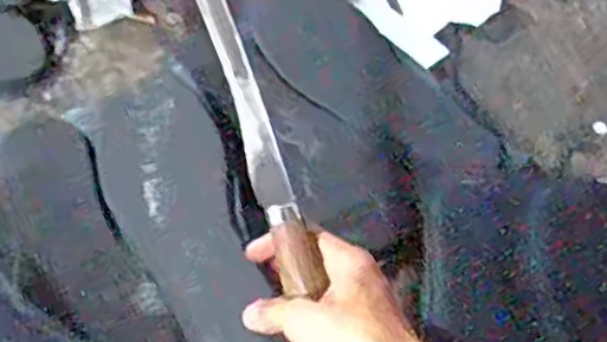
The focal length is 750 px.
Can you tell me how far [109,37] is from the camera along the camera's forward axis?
68.3 centimetres

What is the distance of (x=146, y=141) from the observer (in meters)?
0.562

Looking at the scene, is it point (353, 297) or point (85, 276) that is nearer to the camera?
point (353, 297)

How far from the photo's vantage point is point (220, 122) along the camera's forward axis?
56.9 cm

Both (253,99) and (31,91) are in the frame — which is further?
(31,91)

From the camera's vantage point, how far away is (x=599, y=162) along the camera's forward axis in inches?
24.06

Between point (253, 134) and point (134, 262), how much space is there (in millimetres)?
124

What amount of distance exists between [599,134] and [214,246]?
337 mm

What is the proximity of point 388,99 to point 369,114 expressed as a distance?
20 millimetres

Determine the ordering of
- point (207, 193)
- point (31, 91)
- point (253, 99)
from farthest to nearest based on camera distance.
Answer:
point (31, 91), point (207, 193), point (253, 99)

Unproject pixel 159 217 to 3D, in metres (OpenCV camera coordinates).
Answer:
(-0.103, 0.033, 0.527)

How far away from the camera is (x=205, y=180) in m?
0.540

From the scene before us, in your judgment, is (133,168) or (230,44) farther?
(133,168)

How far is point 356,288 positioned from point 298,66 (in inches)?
11.05

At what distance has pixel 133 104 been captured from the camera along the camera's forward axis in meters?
0.587

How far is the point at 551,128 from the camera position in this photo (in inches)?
24.64

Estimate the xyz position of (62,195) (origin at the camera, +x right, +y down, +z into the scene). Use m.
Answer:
(-0.175, 0.018, 0.536)

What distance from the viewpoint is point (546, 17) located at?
0.684 m

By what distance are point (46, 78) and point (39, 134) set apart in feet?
0.334

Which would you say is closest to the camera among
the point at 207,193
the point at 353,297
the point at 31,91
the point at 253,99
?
the point at 353,297

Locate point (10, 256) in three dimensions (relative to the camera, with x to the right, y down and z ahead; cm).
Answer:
(-20.0, 5.8, 50.1)

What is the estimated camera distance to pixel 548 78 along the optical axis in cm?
65.1

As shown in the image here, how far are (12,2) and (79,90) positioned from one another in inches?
4.76
